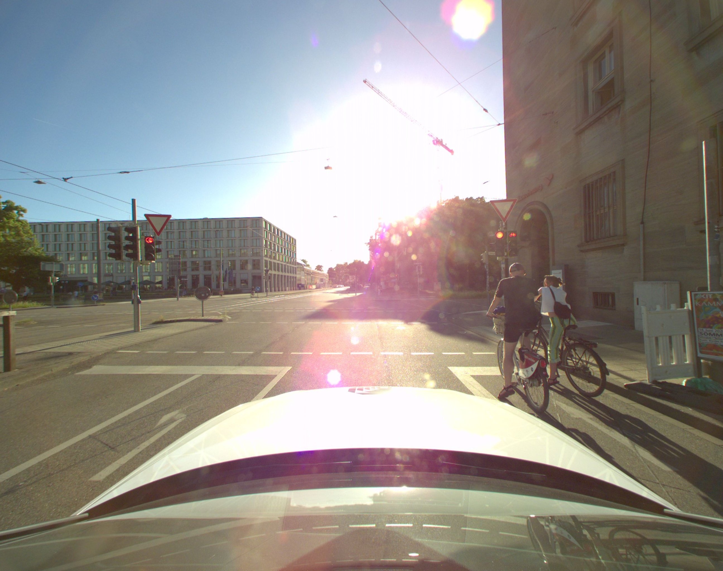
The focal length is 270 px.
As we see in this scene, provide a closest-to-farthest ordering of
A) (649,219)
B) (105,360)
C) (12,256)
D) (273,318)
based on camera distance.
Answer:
(105,360) → (649,219) → (273,318) → (12,256)

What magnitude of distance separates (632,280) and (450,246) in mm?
35044

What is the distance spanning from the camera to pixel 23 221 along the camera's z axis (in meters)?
42.3

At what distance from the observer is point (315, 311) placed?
54.1ft

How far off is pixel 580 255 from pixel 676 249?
298cm

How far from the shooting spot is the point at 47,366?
5.05 meters

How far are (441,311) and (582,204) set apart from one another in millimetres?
8250

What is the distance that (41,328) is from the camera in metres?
11.3

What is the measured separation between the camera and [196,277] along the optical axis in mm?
79692

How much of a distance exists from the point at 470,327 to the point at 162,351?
928 centimetres

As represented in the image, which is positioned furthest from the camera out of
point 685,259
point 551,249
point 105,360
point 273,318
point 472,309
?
point 472,309

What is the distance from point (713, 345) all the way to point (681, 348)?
0.28 meters

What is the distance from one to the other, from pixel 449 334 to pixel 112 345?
9.44 metres

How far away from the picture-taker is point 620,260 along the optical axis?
7999mm

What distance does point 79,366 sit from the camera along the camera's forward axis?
5376 millimetres

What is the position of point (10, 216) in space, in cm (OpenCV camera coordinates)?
(-5294, -992, 4024)

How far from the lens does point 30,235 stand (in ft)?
125

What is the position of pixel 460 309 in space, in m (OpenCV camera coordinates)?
(5.77, 1.54, 16.60)

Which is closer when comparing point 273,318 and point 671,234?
point 671,234

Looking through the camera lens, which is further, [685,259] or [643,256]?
[643,256]

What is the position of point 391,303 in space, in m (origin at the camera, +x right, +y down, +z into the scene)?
(1.99, 1.54, 21.79)

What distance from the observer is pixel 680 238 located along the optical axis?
6.44 metres

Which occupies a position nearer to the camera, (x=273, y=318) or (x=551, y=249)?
(x=551, y=249)
